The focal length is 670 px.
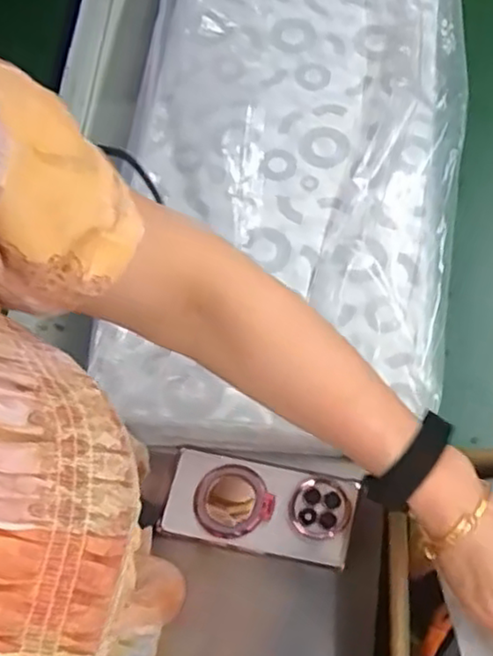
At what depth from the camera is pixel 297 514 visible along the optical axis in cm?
54.9

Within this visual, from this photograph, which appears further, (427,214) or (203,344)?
(427,214)

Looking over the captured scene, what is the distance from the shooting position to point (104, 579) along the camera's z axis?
0.297 metres

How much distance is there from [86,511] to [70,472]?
19mm

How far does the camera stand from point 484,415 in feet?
1.963

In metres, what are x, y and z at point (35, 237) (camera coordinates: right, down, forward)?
(-0.076, -0.032, 0.270)

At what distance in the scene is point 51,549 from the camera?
27.0 cm

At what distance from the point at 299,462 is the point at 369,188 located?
26.3 cm

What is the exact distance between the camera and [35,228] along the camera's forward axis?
268 mm

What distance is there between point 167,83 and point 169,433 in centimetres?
35.8

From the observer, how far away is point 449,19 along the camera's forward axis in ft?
2.292

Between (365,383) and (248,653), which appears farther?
(248,653)

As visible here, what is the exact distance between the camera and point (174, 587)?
1.682ft

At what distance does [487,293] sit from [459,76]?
21.7 centimetres

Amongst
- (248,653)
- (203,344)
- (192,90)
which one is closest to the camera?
(203,344)

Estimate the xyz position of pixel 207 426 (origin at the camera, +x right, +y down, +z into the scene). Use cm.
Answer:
(-2.9, 8.4, 56.5)

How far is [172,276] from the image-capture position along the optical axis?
0.371 m

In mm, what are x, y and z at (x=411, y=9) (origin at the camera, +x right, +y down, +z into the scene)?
(178, -335, 711)

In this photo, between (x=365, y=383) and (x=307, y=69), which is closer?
(x=365, y=383)

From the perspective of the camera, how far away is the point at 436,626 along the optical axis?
1.596ft

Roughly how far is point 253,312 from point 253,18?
48.4cm

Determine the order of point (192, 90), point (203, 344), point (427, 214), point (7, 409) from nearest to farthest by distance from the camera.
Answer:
point (7, 409), point (203, 344), point (427, 214), point (192, 90)

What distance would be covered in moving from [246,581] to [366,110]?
546 millimetres
